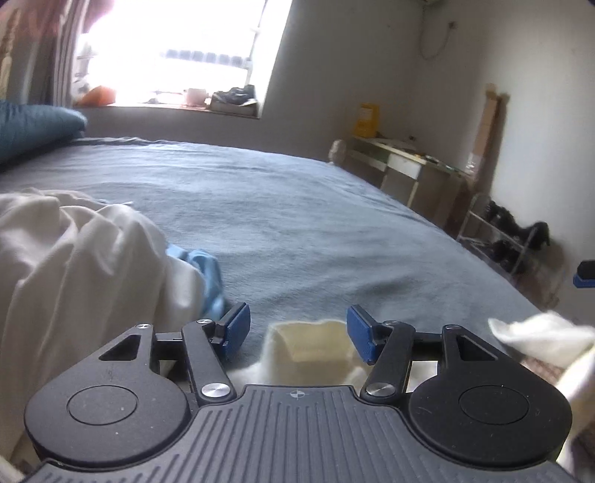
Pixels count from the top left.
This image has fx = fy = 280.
3D distance between the surface at [310, 70] and the surface at [452, 305] (metres) = 1.81
the surface at [452, 305] distance from lens (metres) = 0.41
lens-to-surface at [258, 17] distance (metres) = 1.81
